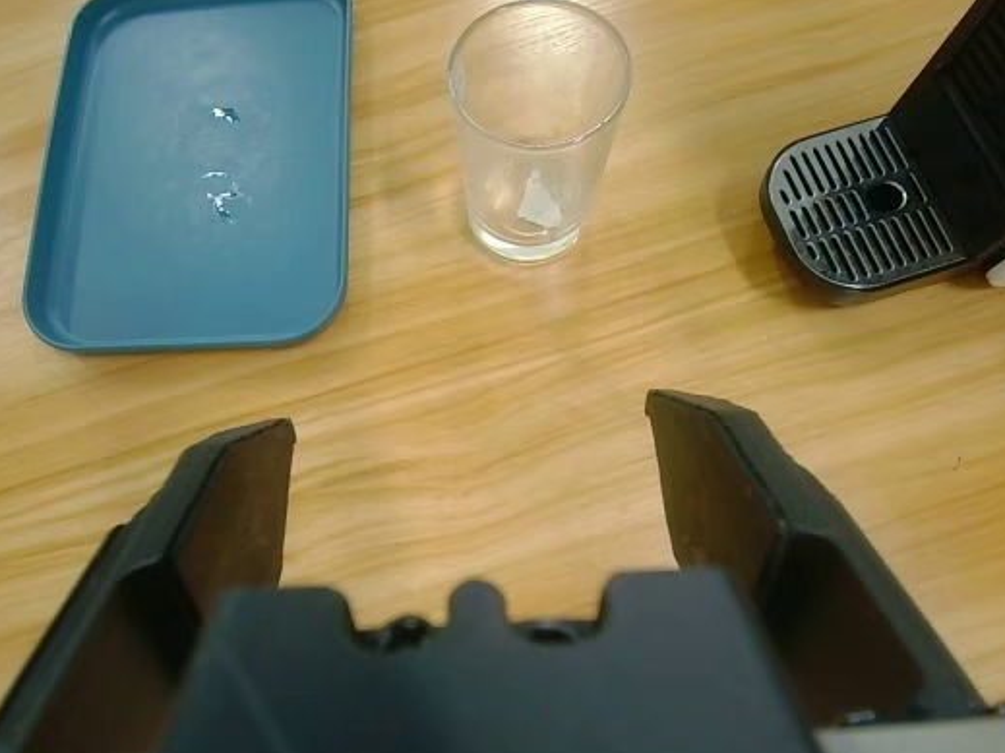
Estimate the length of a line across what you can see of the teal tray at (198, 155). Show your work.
True size ≈ 17.1 cm
Edges: (45, 156), (349, 159)
Apparent size = √((349 − 45)² + (159 − 156)²) = 304 px
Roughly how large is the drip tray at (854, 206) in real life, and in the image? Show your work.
True size ≈ 8.4 cm
Edges: (810, 138), (894, 289)
Apparent size = √((894 − 810)² + (289 − 138)²) = 173 px
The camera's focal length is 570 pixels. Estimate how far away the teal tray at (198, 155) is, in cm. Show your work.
Depth = focal length × true size / apparent size = 570 × 17.1 / 304 = 32.1 cm
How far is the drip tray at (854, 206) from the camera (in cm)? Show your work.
Depth = focal length × true size / apparent size = 570 × 8.4 / 173 = 27.7 cm
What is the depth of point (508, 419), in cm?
28.3
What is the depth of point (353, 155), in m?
0.32
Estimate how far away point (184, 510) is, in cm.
8.3
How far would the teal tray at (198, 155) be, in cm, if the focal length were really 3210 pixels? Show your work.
Depth = focal length × true size / apparent size = 3210 × 17.1 / 304 = 180.6 cm
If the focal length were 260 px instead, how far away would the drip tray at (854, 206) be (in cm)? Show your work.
Depth = focal length × true size / apparent size = 260 × 8.4 / 173 = 12.6 cm
